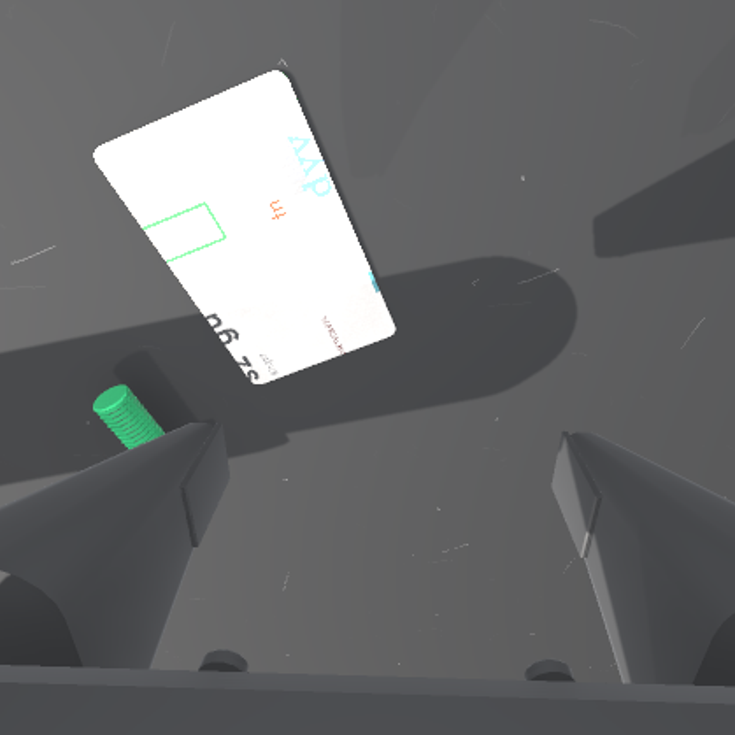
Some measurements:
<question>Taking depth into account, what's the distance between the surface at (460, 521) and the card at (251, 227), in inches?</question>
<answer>They're about 6.7 in apart.</answer>
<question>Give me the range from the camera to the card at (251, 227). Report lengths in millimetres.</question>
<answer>The card at (251, 227) sits about 140 mm away.</answer>
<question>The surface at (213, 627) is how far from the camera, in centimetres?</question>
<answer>Estimated at 27.2 cm.</answer>
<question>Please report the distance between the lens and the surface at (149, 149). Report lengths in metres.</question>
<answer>Close to 0.125 m.</answer>
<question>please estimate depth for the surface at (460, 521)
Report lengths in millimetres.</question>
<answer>About 238 mm.</answer>
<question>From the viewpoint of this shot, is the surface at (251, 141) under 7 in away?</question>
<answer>yes</answer>
